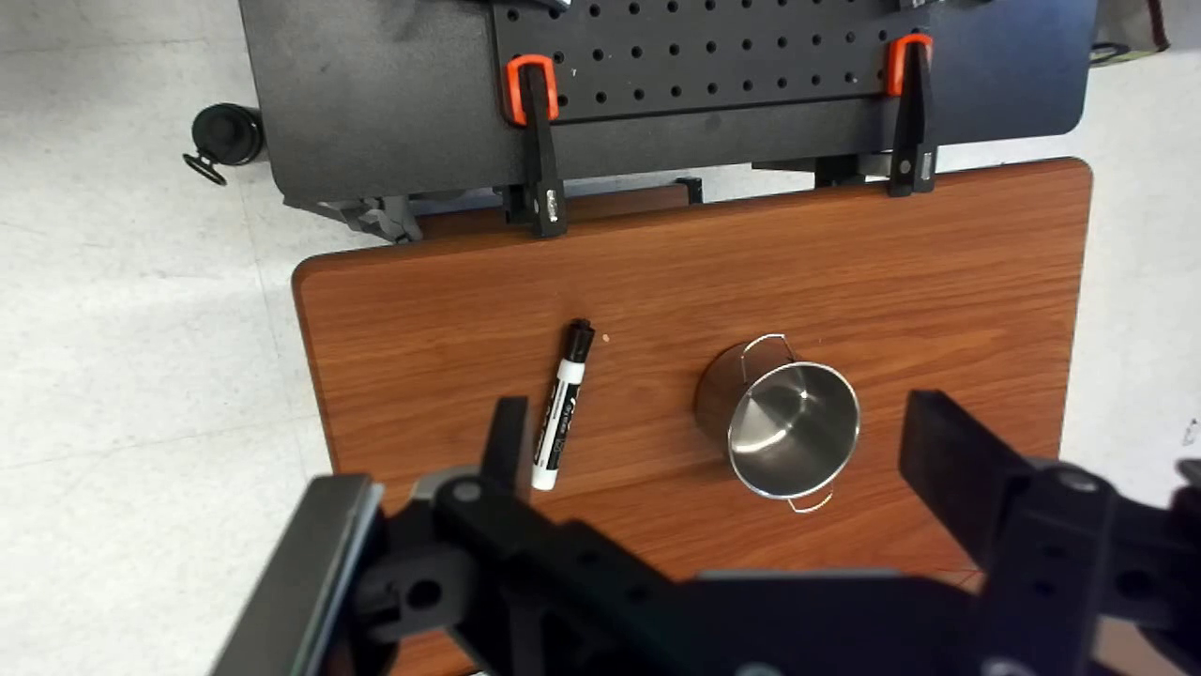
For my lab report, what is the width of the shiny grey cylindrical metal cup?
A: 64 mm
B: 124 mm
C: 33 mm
B: 124 mm
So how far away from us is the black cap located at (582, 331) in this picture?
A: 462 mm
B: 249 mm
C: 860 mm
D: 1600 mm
A: 462 mm
